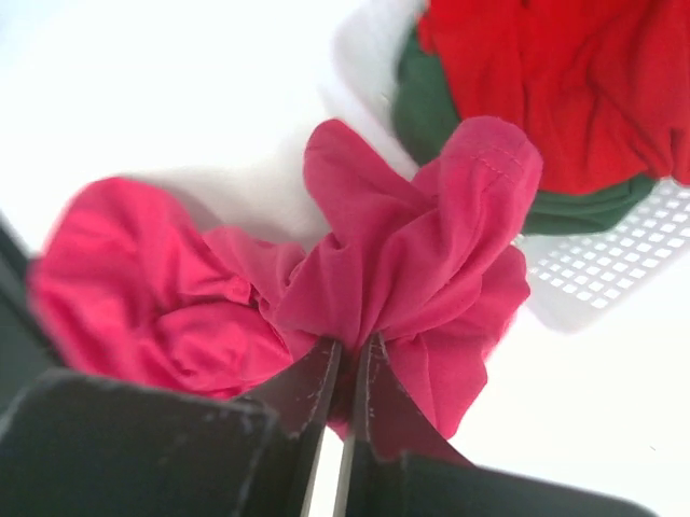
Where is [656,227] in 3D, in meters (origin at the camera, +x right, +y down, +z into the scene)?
(0.293, -0.024, 0.393)

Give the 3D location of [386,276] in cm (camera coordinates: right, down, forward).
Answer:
(1.3, 0.7, 14.3)

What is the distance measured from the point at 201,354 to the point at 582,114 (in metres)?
0.329

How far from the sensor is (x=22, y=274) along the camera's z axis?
0.321 meters

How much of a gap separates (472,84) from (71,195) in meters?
0.318

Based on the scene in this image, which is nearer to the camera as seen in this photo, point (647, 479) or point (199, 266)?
point (199, 266)

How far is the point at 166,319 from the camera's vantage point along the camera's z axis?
0.964 feet

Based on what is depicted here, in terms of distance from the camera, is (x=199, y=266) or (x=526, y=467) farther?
(x=526, y=467)

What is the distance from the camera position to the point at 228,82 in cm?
32.7

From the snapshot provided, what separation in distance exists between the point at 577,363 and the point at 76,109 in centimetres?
49.8

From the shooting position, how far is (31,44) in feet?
0.994

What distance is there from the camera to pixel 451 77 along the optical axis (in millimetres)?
310

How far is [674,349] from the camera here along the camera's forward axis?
16.86 inches

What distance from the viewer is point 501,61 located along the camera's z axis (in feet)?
1.004

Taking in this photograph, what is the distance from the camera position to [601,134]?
1.009ft

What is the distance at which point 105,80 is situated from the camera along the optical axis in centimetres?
31.3

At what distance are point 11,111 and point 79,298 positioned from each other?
0.152 metres

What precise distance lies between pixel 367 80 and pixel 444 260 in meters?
0.248

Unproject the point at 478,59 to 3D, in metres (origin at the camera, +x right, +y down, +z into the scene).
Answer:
(0.095, -0.143, 0.307)

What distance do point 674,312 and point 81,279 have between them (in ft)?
1.776
